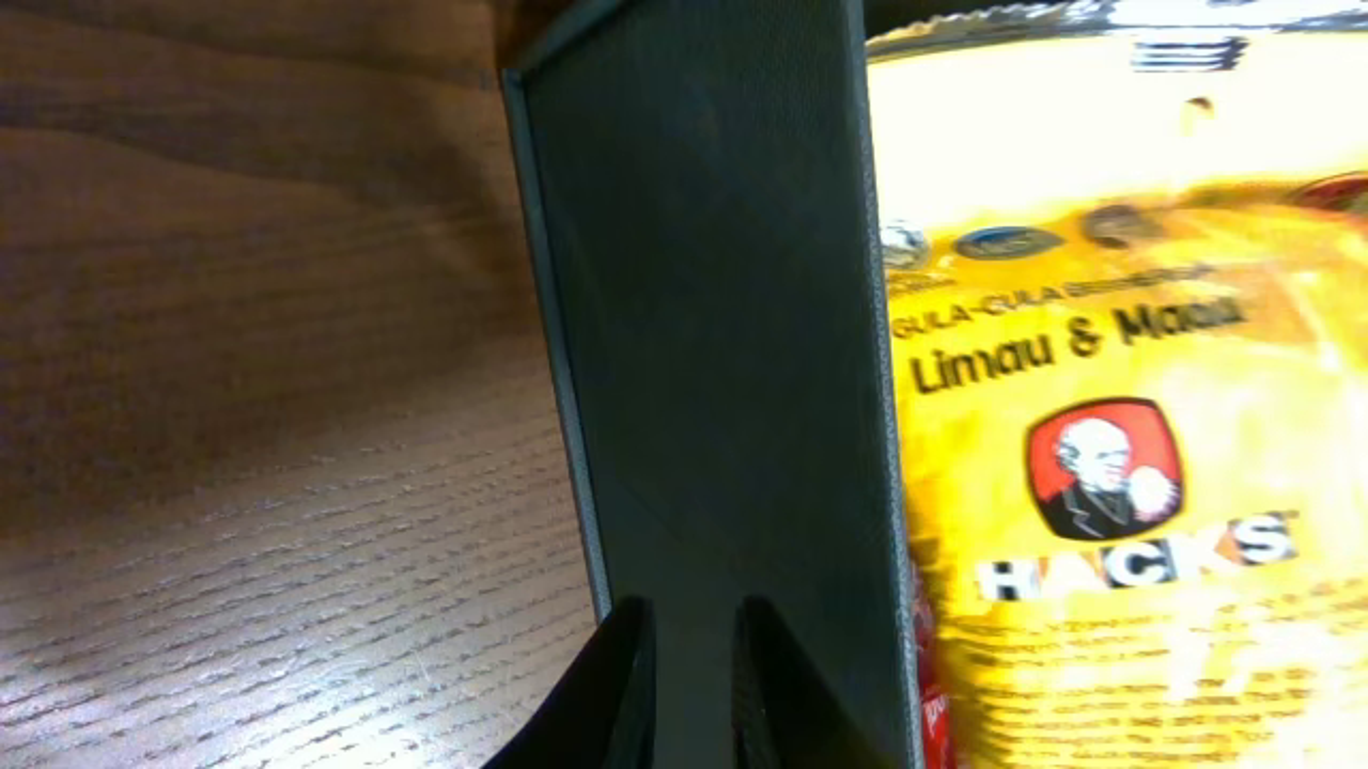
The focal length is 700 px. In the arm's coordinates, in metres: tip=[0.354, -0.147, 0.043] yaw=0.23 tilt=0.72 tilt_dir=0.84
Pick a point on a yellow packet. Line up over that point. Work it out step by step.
Yellow packet: pixel (1091, 428)
Where the gripper would land: (520, 534)
Offset right in the image ≈ 0.065 m
Offset up in the image ≈ 0.027 m
Image right, in the arm's axes = (cos(yaw), sin(yaw)) = (cos(0.23), sin(0.23)) = (0.974, 0.228)
Image up, in the arm's axes = (-sin(yaw), cos(yaw)) = (-0.228, 0.974)
Move = offset right × image right + offset up × image up = 0.065 × (0.974, 0.228) + 0.027 × (-0.228, 0.974) = (0.057, 0.041) m
New position = tip + move = (0.354, -0.147) + (0.057, 0.041) = (0.411, -0.106) m
Length of the move = √(0.057² + 0.041²) = 0.070 m
Lined up to begin with (within 0.02 m)? 0.070 ≥ 0.02, so no
